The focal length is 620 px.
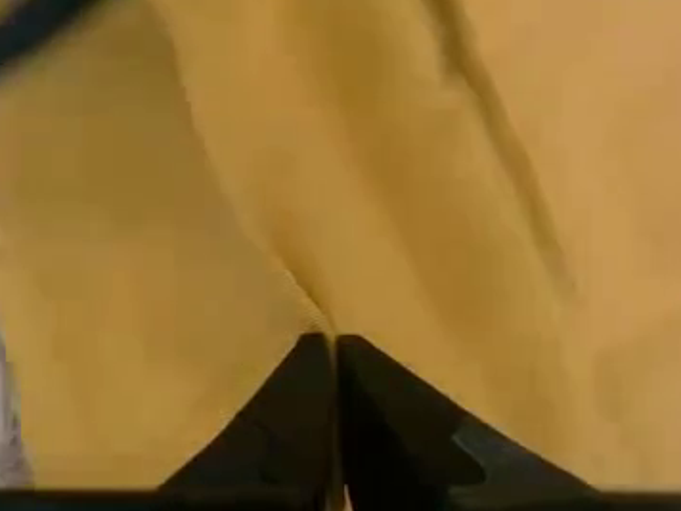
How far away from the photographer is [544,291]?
17.8cm

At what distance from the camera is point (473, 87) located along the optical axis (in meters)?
0.184

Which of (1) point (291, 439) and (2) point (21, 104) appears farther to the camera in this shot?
(2) point (21, 104)

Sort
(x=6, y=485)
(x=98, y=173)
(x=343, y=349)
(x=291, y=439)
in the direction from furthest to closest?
(x=98, y=173), (x=6, y=485), (x=343, y=349), (x=291, y=439)

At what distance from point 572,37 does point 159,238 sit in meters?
0.137

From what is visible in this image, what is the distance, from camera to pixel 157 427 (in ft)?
0.544

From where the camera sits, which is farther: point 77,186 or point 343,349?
point 77,186

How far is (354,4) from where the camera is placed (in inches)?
7.43

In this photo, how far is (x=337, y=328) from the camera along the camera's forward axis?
0.174 metres

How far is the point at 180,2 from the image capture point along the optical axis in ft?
0.616

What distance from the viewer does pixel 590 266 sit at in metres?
0.181

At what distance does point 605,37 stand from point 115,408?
180 mm

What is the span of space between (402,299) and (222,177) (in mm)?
63

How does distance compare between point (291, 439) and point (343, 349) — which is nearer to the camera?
point (291, 439)

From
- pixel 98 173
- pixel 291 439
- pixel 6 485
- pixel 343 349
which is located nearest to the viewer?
pixel 291 439

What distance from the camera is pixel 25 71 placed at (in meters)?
0.190

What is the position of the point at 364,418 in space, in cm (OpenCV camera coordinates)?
(0.3, 2.1, 8.2)

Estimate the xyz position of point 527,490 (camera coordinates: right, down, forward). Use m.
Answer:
(0.017, 0.022, 0.059)

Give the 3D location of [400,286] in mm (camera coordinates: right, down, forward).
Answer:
(16, 9, 178)

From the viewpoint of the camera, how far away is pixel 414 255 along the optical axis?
0.179 meters

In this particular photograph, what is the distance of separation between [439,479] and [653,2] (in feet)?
0.619

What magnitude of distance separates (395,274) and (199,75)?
0.275 feet

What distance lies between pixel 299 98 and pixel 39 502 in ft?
0.539
